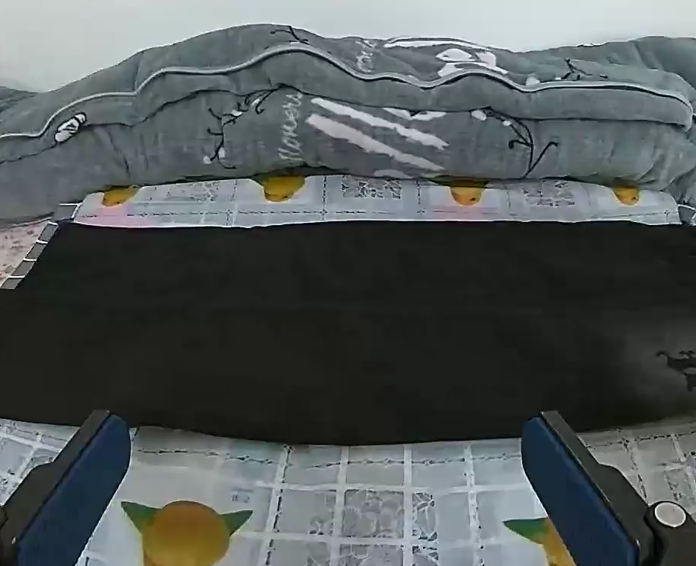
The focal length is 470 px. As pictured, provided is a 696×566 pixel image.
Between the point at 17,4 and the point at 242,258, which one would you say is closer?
the point at 242,258

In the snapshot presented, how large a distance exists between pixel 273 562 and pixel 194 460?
0.310 feet

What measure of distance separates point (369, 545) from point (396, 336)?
0.165 metres

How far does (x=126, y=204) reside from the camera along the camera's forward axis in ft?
1.977

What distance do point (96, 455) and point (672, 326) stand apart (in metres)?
0.431

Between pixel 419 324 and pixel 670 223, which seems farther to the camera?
pixel 670 223

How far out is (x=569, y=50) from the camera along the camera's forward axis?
0.725 metres

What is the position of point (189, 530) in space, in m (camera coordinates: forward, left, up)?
(0.252, 0.097, -0.155)

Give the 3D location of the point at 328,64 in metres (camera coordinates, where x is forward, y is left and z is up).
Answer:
(0.578, 0.023, 0.291)

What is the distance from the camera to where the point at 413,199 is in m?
0.589

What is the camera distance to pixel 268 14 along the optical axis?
0.763m

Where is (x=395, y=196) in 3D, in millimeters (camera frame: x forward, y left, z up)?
(592, -61, 110)

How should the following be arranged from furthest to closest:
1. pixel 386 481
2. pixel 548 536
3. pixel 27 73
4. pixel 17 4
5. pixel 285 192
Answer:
pixel 27 73, pixel 17 4, pixel 285 192, pixel 386 481, pixel 548 536

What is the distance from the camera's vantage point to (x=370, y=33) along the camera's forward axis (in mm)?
772

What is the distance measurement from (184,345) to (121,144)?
1.408 ft

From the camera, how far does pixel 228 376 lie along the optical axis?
0.345 meters

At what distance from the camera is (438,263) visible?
483 millimetres

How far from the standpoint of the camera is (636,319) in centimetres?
35.8

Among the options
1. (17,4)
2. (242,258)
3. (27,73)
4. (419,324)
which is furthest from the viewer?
(27,73)

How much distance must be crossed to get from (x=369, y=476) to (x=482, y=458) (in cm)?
7.7

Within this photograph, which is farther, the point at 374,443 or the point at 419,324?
the point at 419,324

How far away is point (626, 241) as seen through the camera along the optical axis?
497 mm

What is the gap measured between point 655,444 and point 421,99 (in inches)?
18.84
